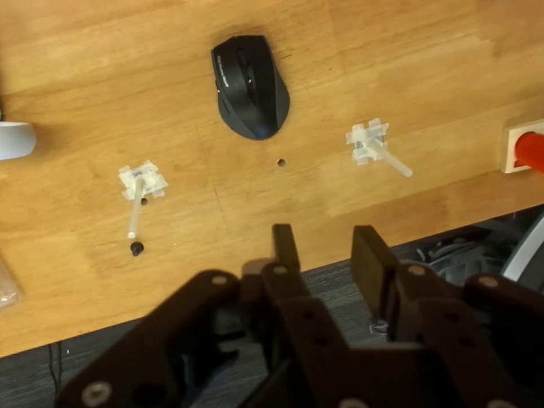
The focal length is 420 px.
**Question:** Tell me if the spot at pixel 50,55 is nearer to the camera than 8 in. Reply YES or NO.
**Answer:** NO

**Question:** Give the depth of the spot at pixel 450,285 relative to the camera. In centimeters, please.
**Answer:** roughly 13.0 cm

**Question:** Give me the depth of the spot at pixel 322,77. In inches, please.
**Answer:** roughly 16.9 in

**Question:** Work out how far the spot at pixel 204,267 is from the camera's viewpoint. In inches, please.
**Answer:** roughly 19.9 in

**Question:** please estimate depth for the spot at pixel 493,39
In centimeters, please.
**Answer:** roughly 44.5 cm

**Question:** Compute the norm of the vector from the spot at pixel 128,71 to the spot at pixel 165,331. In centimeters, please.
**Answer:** roughly 35.9 cm

